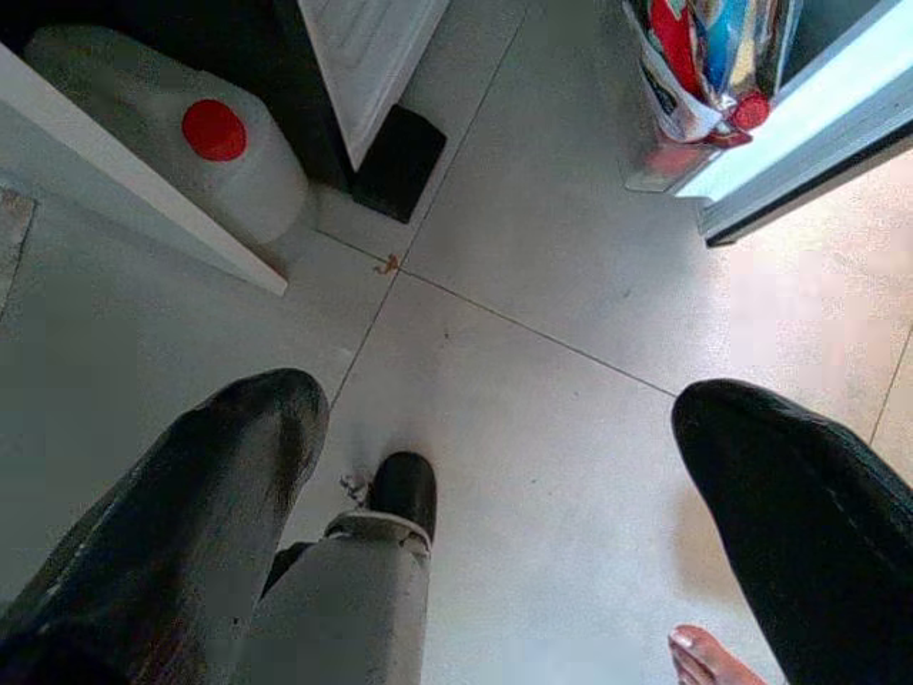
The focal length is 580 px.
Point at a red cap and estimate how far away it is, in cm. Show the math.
Pixel: (216, 130)
Opposite edges: (195, 152), (234, 112)
Apparent span = √((234 − 195)² + (152 − 112)²) = 56 px
True span ≈ 4.3 cm
Depth = focal length × true span / apparent span = 580 × 4.3 / 56 = 44.5 cm
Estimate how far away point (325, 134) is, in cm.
50.1
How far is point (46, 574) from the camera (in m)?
0.058
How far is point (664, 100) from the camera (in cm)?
43.0
